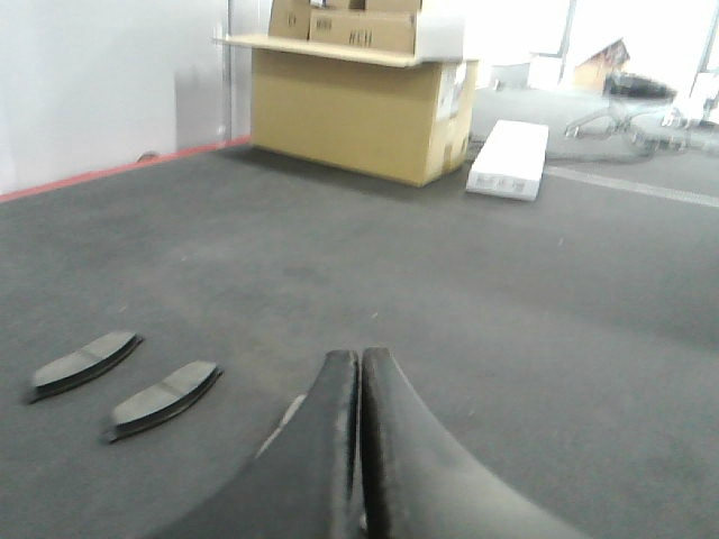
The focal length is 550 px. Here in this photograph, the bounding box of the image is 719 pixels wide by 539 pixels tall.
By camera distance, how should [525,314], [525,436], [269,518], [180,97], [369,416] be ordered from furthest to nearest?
[180,97] → [525,314] → [525,436] → [369,416] → [269,518]

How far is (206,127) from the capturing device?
1359 mm

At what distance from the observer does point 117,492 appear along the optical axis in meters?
0.40

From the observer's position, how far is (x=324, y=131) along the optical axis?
1.23 meters

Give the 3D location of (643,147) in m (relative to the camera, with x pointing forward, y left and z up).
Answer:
(1.686, -0.852, 0.311)

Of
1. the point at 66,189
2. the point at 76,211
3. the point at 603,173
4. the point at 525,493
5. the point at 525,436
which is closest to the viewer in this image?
the point at 525,493

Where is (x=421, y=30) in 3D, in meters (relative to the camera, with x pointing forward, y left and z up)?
(1.025, -0.114, 0.404)

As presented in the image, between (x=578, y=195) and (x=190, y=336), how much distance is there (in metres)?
0.90

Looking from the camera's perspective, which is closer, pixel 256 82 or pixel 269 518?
pixel 269 518

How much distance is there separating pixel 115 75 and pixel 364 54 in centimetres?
48.6

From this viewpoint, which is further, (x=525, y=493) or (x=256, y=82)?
(x=256, y=82)

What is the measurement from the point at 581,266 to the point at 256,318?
49.8 cm

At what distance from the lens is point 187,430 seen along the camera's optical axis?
18.03 inches

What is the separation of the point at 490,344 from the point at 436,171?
64.2 cm

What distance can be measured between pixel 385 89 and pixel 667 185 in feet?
2.33

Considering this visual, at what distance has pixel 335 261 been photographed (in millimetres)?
779

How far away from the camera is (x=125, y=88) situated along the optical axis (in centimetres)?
111.6

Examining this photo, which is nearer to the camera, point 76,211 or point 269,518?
point 269,518

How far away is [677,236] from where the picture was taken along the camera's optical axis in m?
1.00

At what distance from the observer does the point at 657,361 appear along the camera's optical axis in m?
0.61

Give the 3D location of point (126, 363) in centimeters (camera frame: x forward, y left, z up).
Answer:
(53.3, 22.2, -10.7)

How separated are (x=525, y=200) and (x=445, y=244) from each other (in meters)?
0.33

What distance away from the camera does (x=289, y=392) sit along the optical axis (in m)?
0.51
